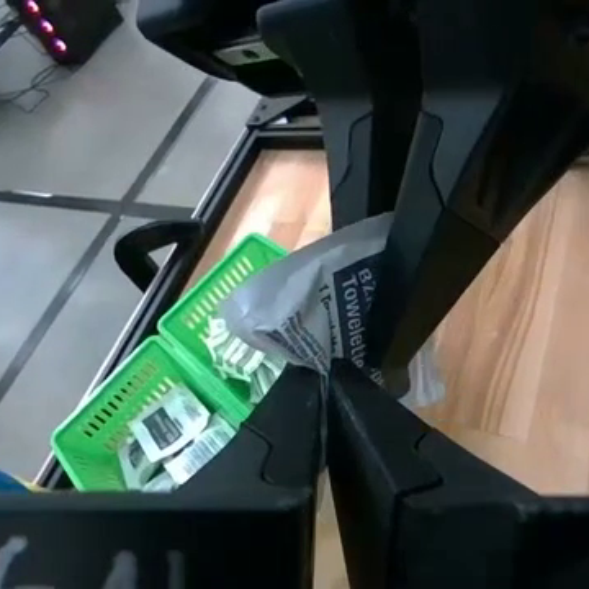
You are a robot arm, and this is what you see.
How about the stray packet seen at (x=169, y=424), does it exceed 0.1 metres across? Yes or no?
no
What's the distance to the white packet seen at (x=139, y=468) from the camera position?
0.405 metres
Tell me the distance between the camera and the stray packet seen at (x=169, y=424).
0.407 metres
